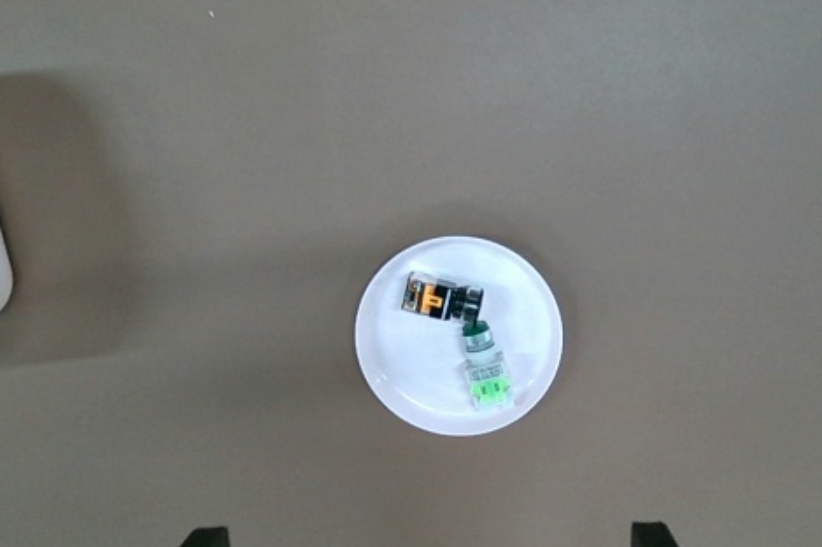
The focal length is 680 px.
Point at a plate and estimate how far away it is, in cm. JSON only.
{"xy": [411, 353], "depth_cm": 61.9}
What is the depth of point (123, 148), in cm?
59.0
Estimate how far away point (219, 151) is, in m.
0.59
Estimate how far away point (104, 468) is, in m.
0.66
